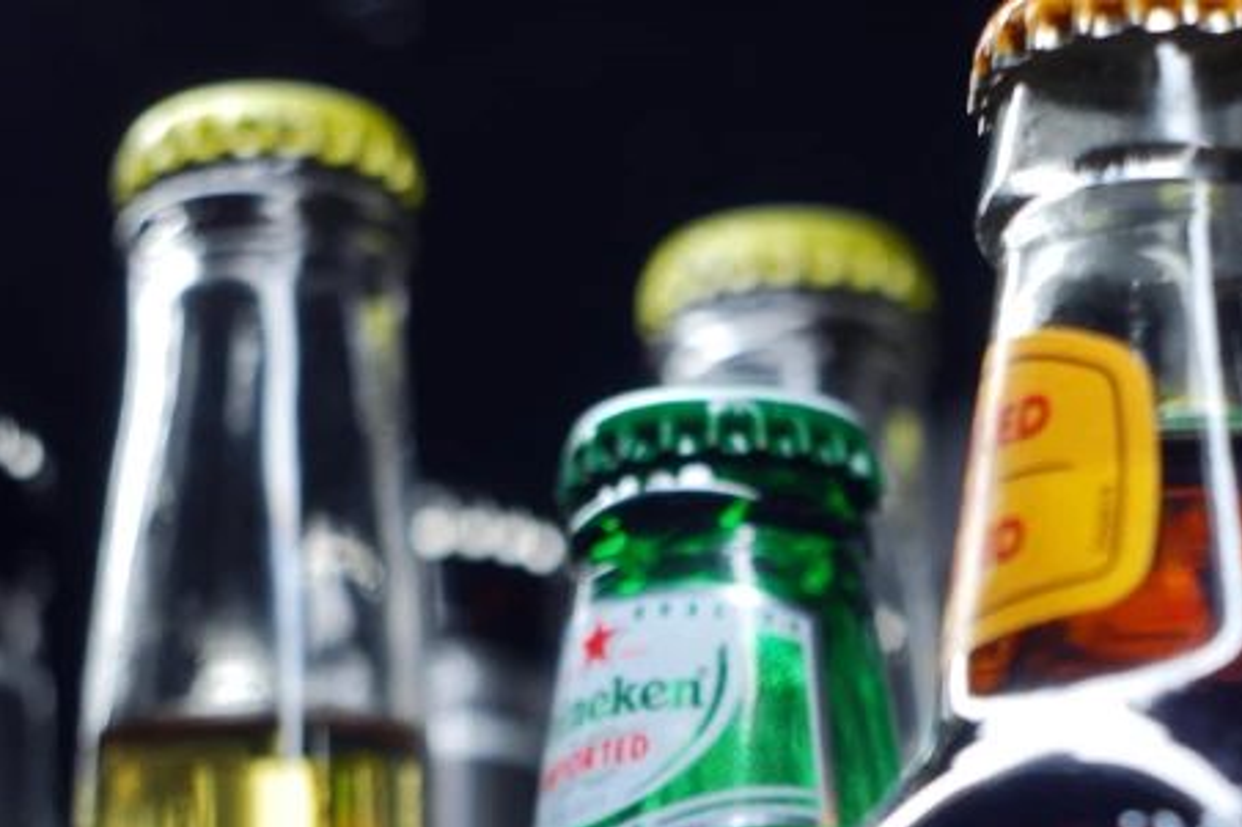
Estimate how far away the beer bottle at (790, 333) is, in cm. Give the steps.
Opposite edges: (648, 256), (932, 698)
Real span ≈ 5.1 cm
Span in pixels = sqrt((932 - 648)^2 + (698 - 256)^2) = 525 px
Focal length ≈ 6050 px
Distance = focal length * real span / span in pixels = 6050 * 5.1 / 525 = 58.8 cm
